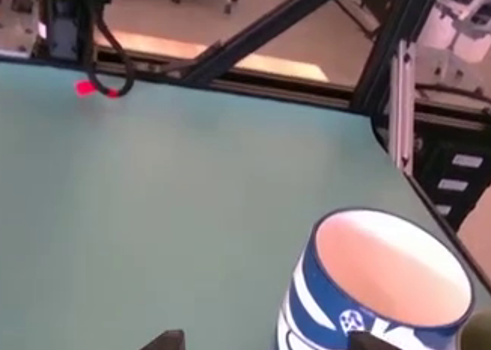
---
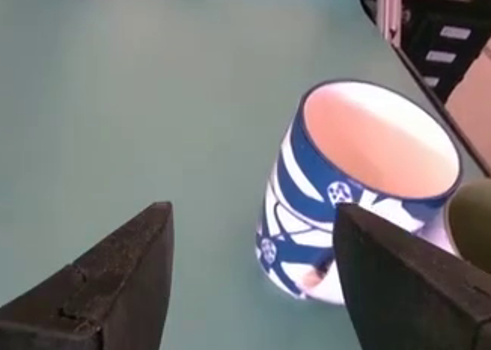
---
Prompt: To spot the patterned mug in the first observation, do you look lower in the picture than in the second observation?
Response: yes

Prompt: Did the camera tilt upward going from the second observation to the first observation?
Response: yes

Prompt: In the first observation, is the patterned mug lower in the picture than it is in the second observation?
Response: yes

